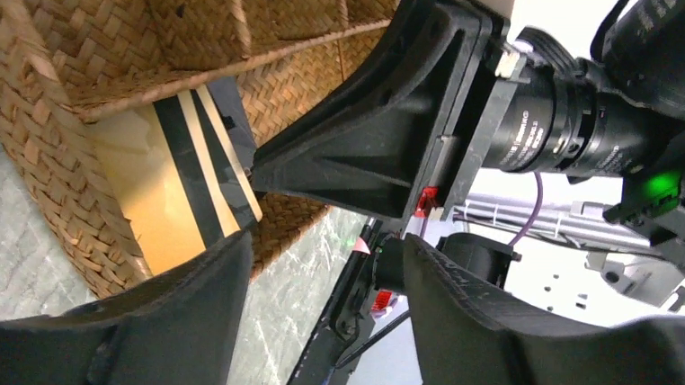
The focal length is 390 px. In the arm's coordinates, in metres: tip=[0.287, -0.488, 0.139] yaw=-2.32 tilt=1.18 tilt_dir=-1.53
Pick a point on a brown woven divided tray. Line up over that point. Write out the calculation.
Brown woven divided tray: at (87, 45)
Going straight down, the gripper lands at: (198, 216)
Error right in the image ~ -0.026 m
Error up in the image ~ 0.077 m
Image right, in the arm's axes = (cos(yaw), sin(yaw)) = (cos(-2.32), sin(-2.32)) = (-0.681, -0.732)
Image up, in the arm's axes = (-sin(yaw), cos(yaw)) = (0.732, -0.681)
Move = error right * image right + error up * image up = -0.026 * (-0.681, -0.732) + 0.077 * (0.732, -0.681) = (0.074, -0.033) m
Target = tip + move = (0.287, -0.488) + (0.074, -0.033) = (0.361, -0.521) m
Length of the move = sqrt(0.074**2 + (-0.033)**2) = 0.081 m
Lined up before the move (within 0.02 m)? 0.081 >= 0.02, so no
